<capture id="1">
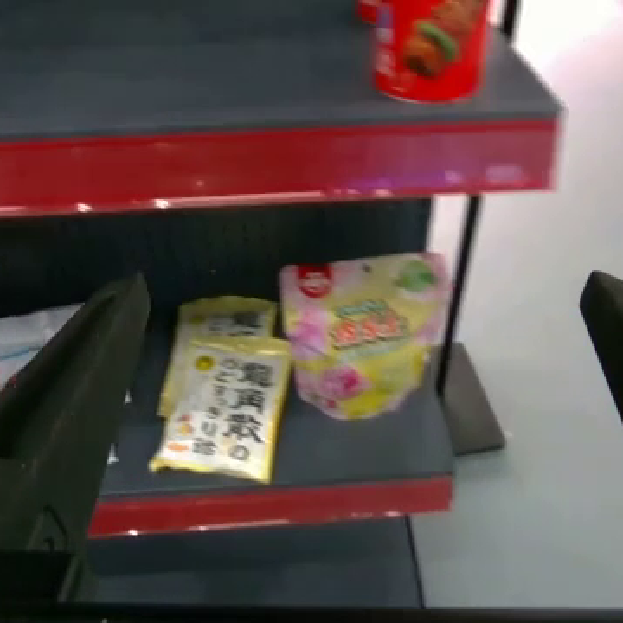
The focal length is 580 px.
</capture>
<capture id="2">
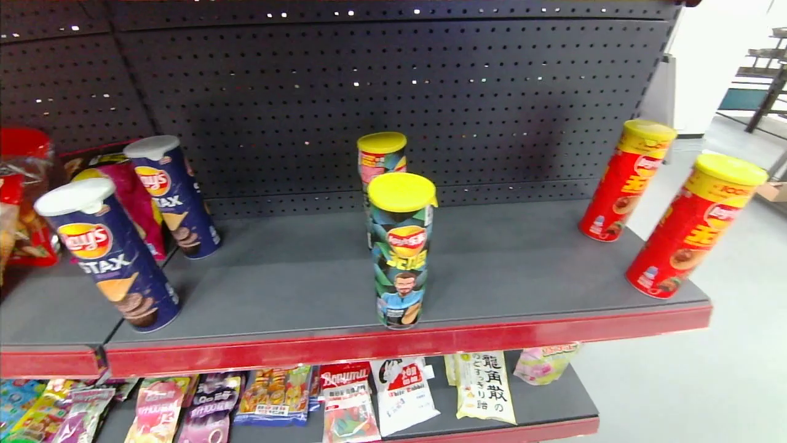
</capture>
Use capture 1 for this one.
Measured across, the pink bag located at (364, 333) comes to 16.9 centimetres.
